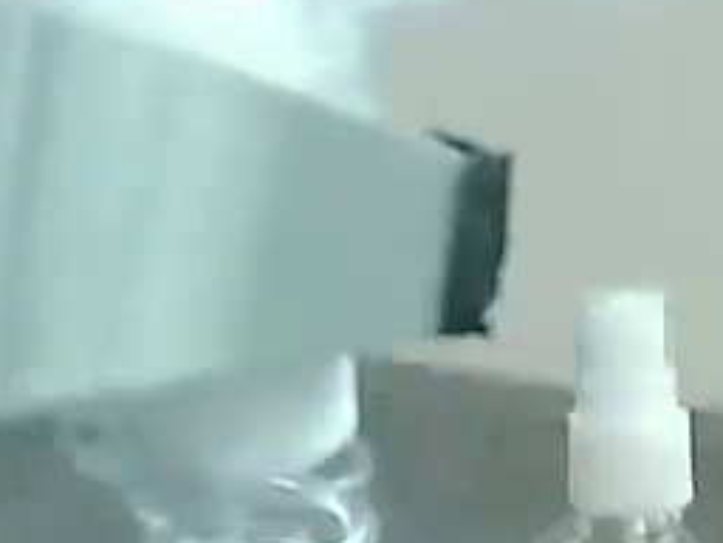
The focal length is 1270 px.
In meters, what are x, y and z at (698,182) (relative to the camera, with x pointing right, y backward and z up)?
(0.116, -0.454, 0.030)

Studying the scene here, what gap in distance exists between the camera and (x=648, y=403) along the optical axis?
0.228 meters

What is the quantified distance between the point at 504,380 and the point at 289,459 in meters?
0.419

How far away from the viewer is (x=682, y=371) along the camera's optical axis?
0.479 m

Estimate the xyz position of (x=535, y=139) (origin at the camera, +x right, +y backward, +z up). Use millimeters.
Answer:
(62, -470, 47)

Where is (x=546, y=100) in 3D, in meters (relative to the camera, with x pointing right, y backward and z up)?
(0.065, -0.464, 0.060)

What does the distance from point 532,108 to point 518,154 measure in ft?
0.056

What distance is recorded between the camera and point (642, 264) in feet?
1.548

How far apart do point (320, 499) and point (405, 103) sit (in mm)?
403

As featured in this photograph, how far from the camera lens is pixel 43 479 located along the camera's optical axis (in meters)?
0.441

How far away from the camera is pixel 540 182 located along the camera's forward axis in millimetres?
475

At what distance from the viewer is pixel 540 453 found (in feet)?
1.479

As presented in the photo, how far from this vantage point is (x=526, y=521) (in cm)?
41.3

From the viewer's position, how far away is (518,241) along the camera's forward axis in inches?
19.14

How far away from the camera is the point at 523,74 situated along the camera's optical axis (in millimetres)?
464
